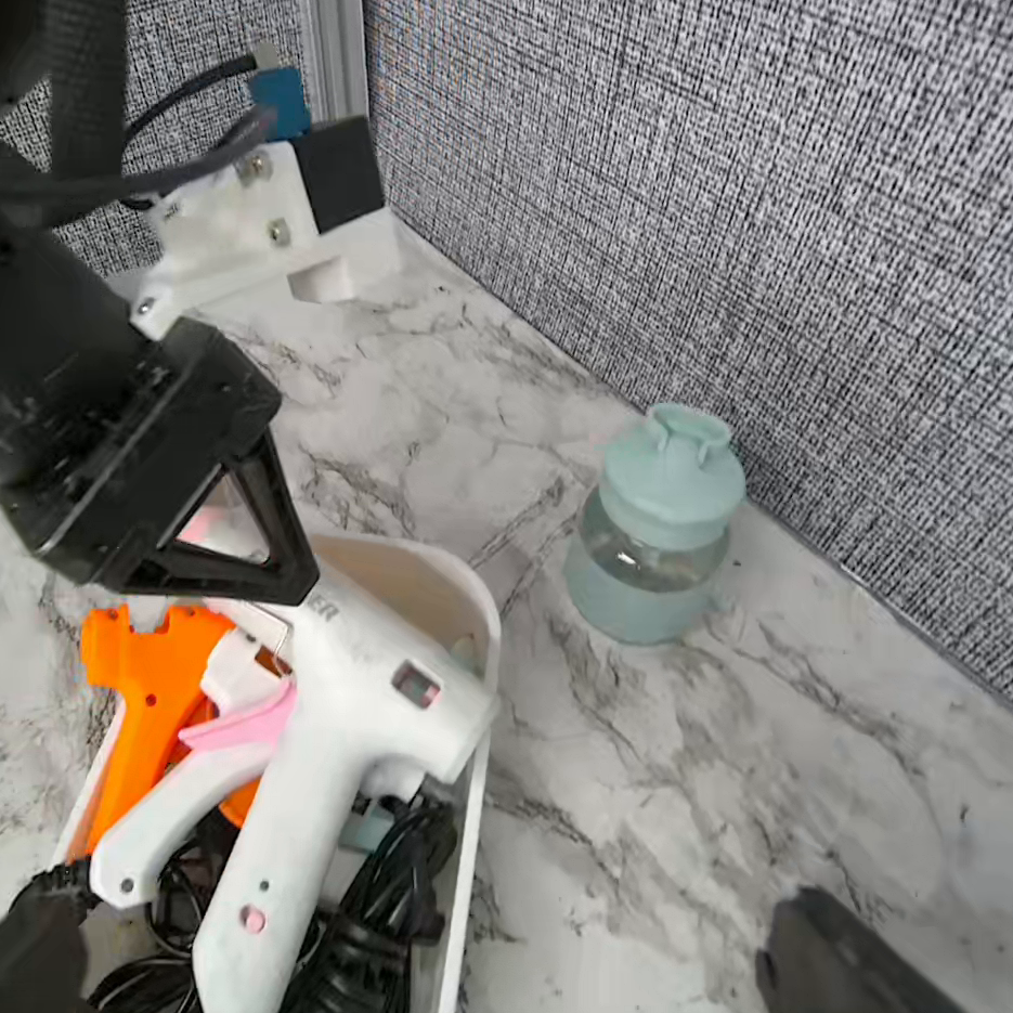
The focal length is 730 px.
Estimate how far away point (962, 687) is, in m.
0.401
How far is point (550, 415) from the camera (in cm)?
54.0
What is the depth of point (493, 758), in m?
0.384
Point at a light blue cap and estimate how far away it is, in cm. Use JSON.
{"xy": [671, 467], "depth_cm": 35.1}
